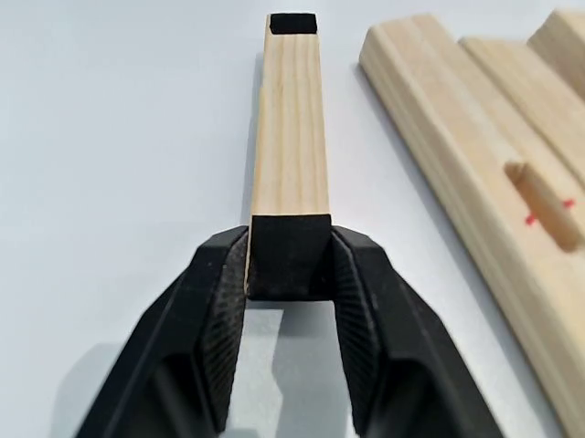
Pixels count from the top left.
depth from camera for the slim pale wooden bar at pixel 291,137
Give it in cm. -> 11.3 cm.
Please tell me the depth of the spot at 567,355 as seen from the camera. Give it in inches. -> 3.1 in.
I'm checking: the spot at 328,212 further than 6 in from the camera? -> No.
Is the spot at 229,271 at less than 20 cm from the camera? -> Yes.
